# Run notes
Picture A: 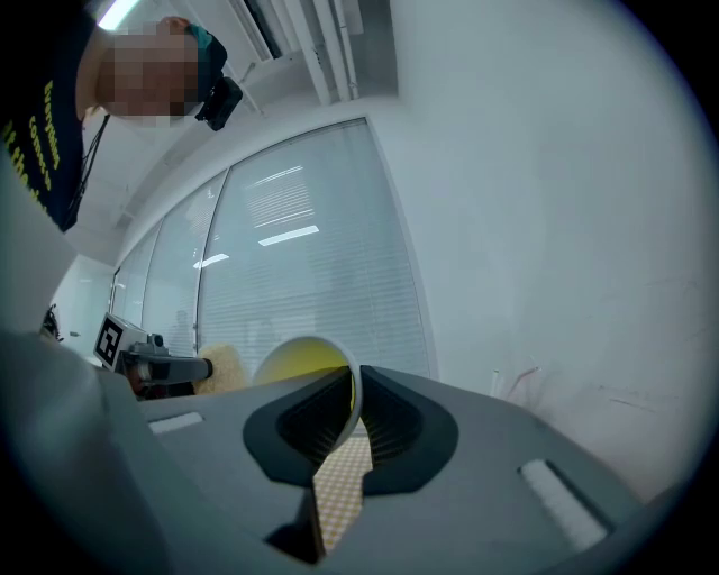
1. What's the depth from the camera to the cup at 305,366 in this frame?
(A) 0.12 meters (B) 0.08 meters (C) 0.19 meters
A
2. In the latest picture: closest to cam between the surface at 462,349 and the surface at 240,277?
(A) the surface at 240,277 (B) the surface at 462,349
B
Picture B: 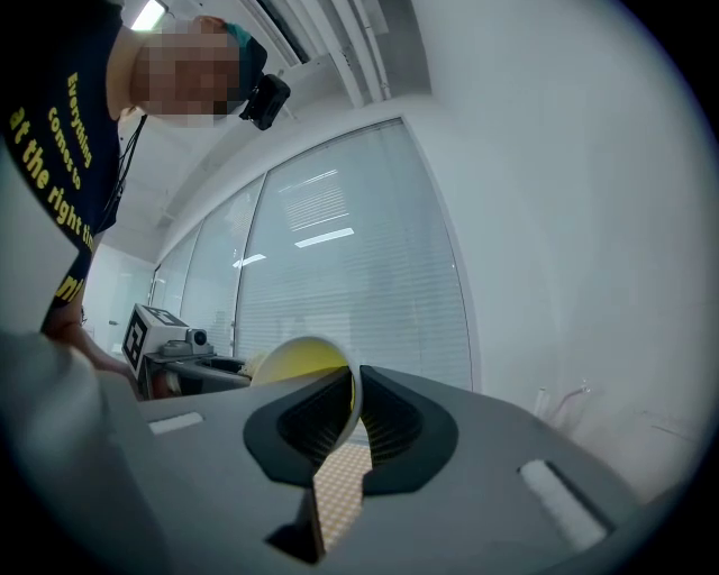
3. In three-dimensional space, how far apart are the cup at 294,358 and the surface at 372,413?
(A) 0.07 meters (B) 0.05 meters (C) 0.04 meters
A
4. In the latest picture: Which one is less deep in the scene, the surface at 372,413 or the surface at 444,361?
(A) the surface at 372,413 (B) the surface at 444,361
A
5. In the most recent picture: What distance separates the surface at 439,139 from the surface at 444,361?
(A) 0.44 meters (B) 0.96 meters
B
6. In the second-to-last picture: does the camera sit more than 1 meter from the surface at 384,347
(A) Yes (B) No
B
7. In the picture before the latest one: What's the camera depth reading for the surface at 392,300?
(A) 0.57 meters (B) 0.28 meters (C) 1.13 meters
A
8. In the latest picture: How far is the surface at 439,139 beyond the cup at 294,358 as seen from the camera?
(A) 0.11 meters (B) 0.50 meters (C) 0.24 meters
B
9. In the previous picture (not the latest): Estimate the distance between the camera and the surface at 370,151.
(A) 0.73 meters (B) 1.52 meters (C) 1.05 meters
A
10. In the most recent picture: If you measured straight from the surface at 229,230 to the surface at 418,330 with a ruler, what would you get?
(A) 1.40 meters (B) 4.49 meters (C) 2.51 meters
A
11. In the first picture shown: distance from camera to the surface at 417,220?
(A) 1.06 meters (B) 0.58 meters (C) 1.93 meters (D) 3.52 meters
B
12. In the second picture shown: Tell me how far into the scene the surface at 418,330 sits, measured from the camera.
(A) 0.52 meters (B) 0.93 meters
A
